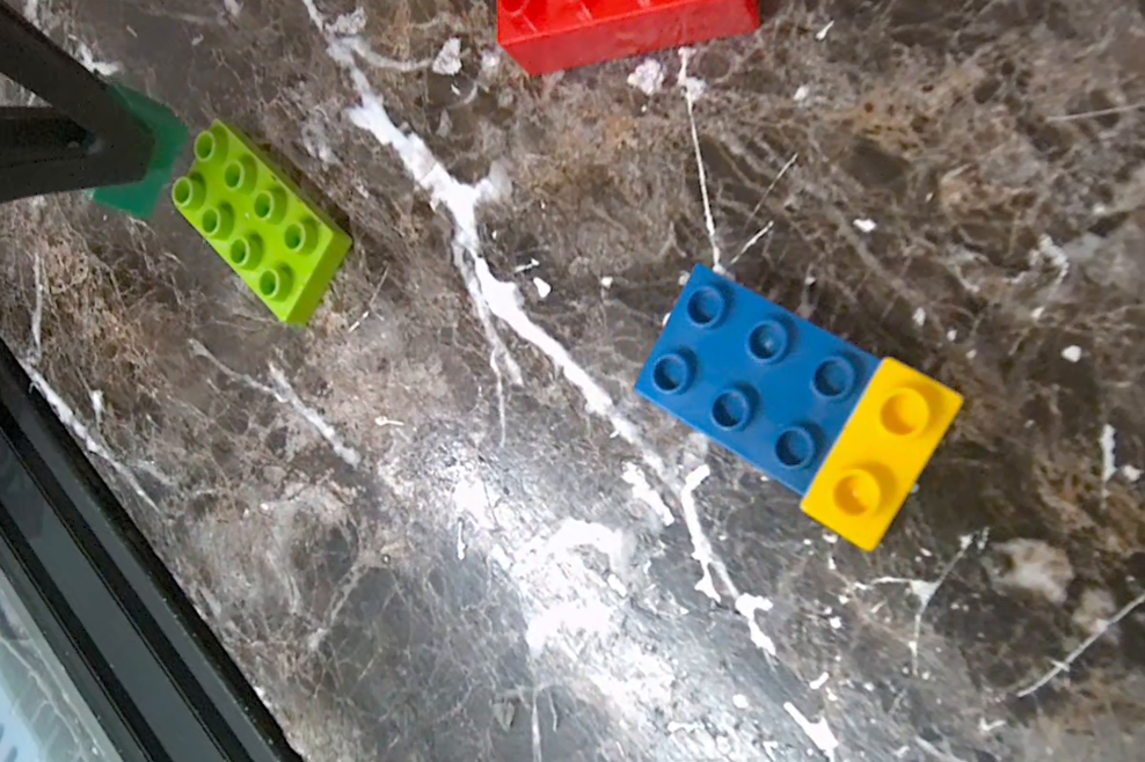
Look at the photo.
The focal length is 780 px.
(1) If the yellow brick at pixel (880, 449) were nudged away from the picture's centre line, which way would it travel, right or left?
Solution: right
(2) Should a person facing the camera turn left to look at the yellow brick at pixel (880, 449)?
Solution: yes
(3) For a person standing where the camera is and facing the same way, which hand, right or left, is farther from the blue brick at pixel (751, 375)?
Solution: left
